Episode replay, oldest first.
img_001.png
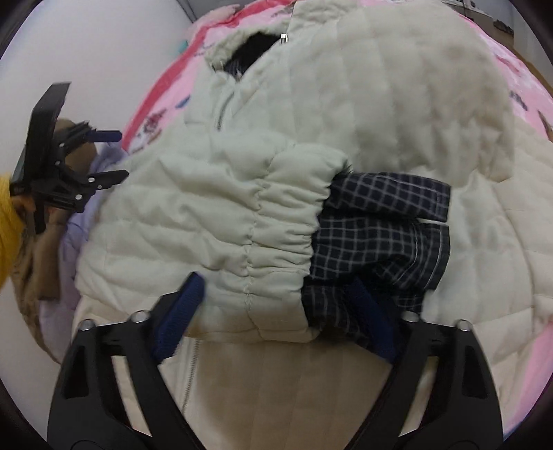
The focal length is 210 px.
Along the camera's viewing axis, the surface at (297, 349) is 4.8 in out.
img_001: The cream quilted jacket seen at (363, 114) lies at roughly 4.3 in from the camera.
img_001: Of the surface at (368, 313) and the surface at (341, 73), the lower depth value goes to the surface at (368, 313).
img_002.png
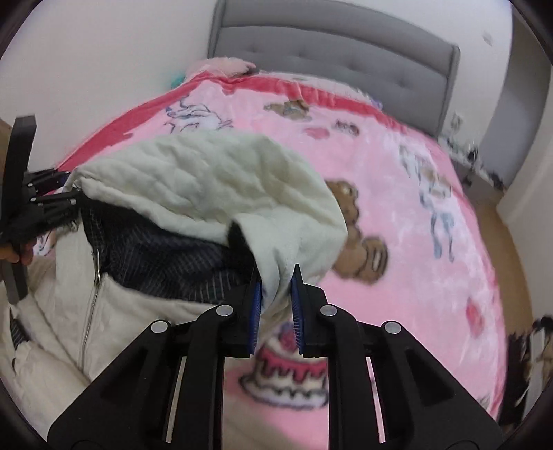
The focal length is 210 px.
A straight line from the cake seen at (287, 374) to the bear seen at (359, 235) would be 8.9 in long.
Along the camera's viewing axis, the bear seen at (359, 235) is 12.3 in out.
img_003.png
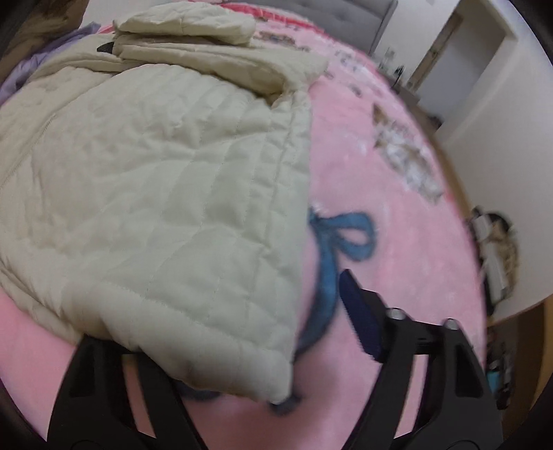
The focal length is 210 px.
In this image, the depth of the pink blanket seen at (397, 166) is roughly 11.4 in.
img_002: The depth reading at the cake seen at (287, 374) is 7.0 in.
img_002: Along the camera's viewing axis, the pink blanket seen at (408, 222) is 13.9 in out.
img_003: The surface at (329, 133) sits 10.1 in from the camera.
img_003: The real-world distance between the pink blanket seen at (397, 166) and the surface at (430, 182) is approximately 4.4 in.
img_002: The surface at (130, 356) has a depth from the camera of 1.9 in.
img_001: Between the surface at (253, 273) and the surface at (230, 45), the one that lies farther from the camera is the surface at (230, 45).
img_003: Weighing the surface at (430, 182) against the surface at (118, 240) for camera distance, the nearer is the surface at (118, 240).
